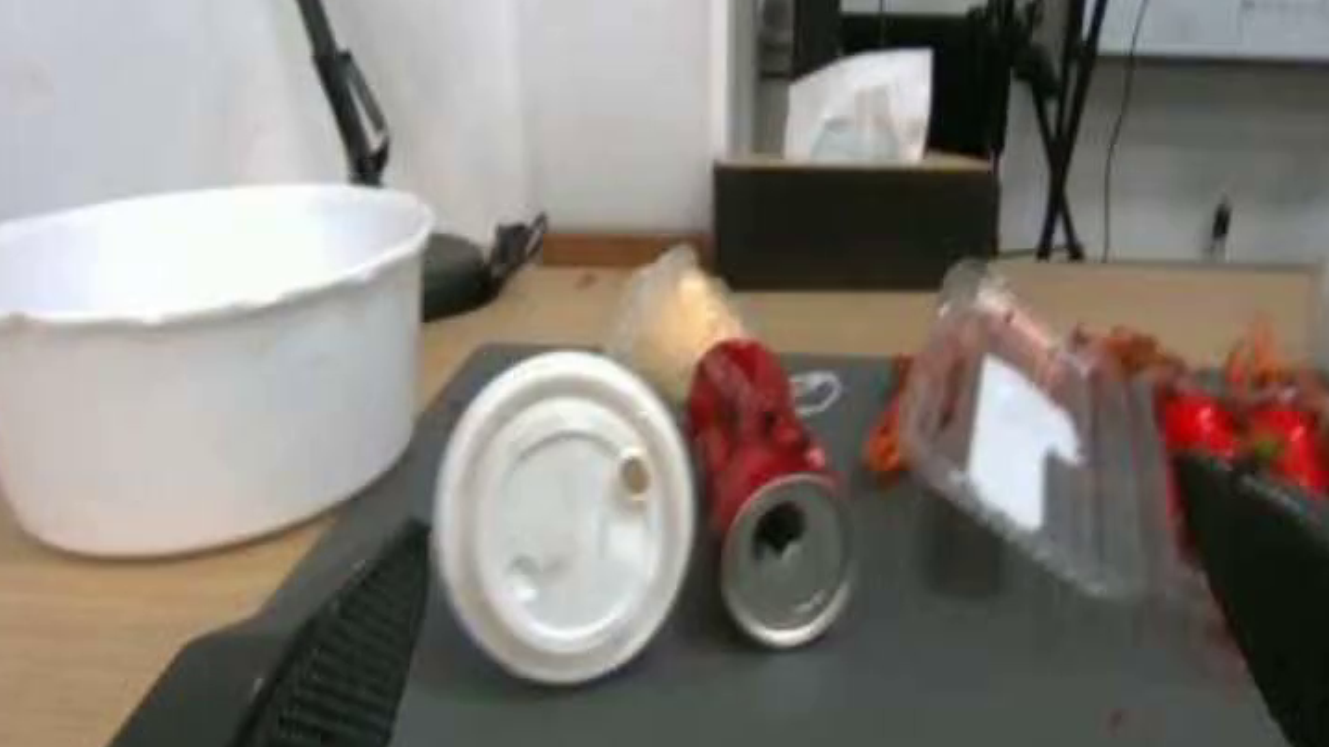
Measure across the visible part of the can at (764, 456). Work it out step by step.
True size ≈ 13.3 cm
Edge pixels: (742, 340), (801, 644)
Size in pixels = sqrt((801 - 742)^2 + (644 - 340)^2) = 310 px
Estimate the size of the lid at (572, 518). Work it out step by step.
True size ≈ 8.9 cm
Edge pixels: (434, 518), (694, 518)
Size in pixels = 694 - 434 = 260 px
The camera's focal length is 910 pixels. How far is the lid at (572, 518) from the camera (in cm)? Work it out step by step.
Distance from the camera = focal length * true size / size in pixels = 910 * 8.9 / 260 = 31.1 cm
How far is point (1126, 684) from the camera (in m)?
0.328
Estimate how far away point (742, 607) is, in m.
0.337
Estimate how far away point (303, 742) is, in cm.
8.5
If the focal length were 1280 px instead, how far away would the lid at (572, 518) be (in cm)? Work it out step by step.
Distance from the camera = focal length * true size / size in pixels = 1280 * 8.9 / 260 = 43.8 cm
